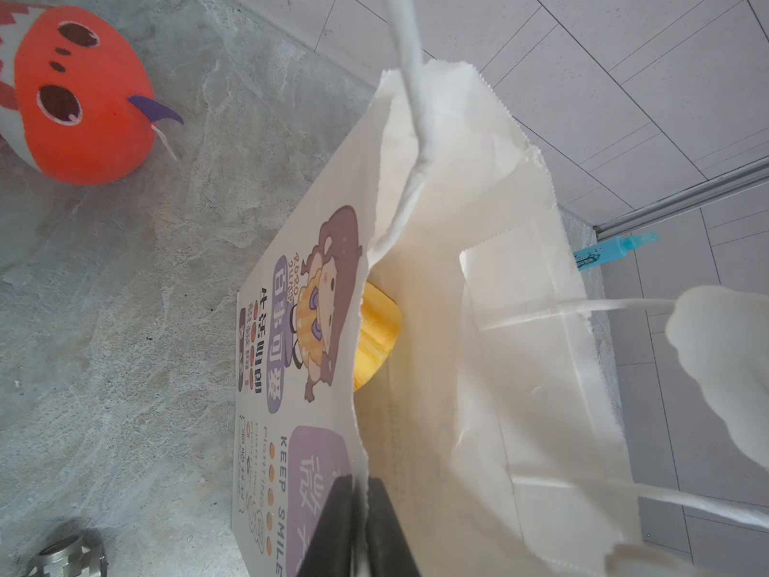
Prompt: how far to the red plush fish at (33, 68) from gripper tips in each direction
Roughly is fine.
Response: It's 214 mm left, 124 mm up and 201 mm forward.

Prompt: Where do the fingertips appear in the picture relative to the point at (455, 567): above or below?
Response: The fingertips appear above the point at (455, 567) in the picture.

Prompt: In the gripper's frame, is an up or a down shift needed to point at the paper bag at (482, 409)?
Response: In the tool frame, pointing straight at the paper bag at (482, 409) requires the gripper to move down.

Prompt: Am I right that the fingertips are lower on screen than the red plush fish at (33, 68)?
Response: Yes.

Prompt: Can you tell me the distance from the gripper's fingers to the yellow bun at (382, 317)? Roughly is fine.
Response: That's about 183 mm.

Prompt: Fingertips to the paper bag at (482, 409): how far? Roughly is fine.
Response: Looks like 148 mm.

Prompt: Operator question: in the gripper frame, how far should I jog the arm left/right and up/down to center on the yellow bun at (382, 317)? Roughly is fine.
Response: To center the yellow bun at (382, 317) on the tool axis, the gripper moves 25 mm right and 43 mm down.

